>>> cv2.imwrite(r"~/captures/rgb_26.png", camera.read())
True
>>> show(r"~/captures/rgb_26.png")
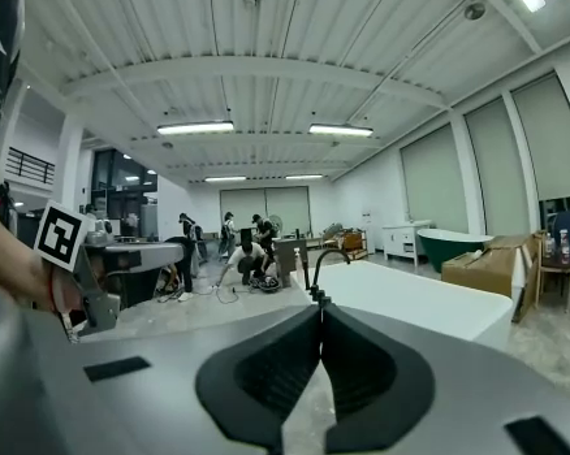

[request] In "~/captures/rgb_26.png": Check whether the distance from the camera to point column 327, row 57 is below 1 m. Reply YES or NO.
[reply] NO.
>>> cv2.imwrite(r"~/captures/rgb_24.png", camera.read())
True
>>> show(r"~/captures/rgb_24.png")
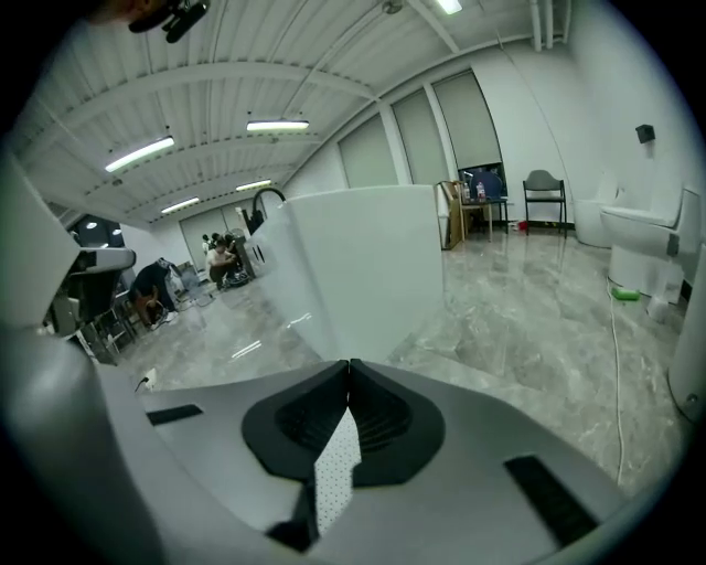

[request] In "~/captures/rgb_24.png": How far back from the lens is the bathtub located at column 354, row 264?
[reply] The bathtub located at column 354, row 264 sits about 0.43 m away.
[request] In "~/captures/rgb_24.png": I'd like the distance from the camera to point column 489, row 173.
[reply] 1.66 m from the camera.
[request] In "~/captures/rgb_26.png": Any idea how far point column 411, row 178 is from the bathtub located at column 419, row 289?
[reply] I'd say 3.66 m.
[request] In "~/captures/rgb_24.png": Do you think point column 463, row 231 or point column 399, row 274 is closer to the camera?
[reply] Point column 399, row 274 is closer to the camera.
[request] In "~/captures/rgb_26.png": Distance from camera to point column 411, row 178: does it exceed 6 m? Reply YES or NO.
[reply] NO.
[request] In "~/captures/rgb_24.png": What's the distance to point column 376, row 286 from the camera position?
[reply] It's 0.50 m away.
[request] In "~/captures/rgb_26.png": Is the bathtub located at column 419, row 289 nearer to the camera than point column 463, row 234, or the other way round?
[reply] The bathtub located at column 419, row 289 is in front.
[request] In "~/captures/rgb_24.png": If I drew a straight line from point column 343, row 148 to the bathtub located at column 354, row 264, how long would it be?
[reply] About 4.59 m.
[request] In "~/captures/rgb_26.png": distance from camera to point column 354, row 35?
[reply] About 1.43 m.
